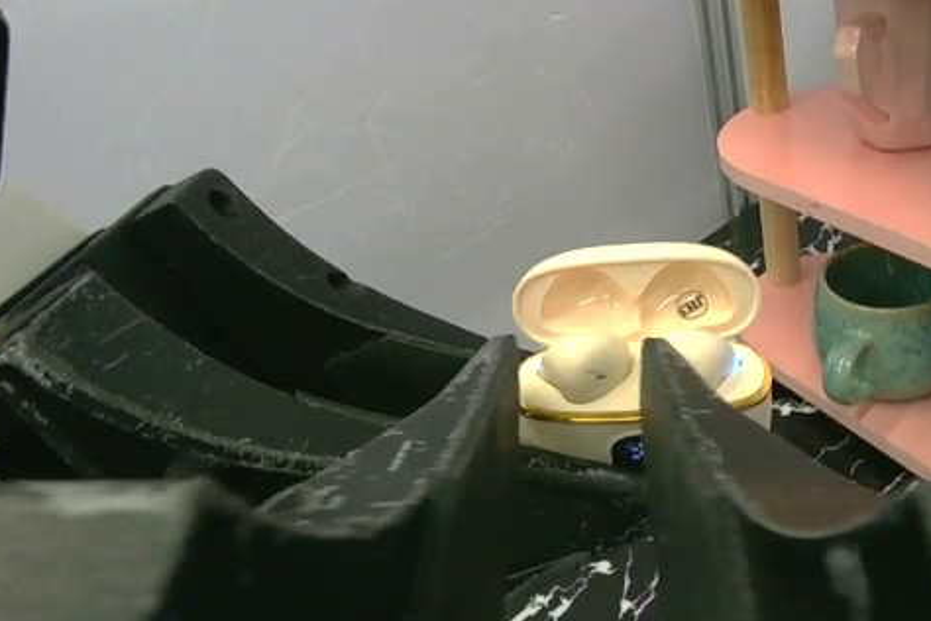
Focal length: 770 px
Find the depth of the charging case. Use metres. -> It's roughly 0.163 meters from the lens.
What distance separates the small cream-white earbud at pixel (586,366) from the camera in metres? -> That's 0.152 meters.
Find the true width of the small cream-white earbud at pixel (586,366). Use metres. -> The small cream-white earbud at pixel (586,366): about 0.016 meters.
